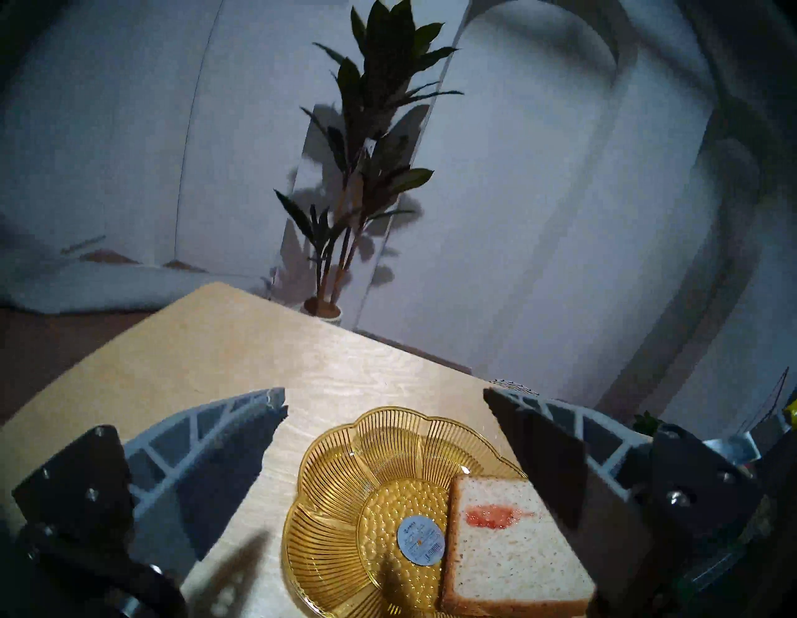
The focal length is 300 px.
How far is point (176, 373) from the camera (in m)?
0.277
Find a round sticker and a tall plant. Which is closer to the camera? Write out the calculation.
Round sticker: at (422, 541), depth ~ 21.5 cm
Tall plant: at (394, 48), depth ~ 90.7 cm
Compare the depths: 21.5 < 90.7
Closer to the camera: round sticker
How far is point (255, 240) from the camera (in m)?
1.730
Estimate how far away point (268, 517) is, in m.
0.199
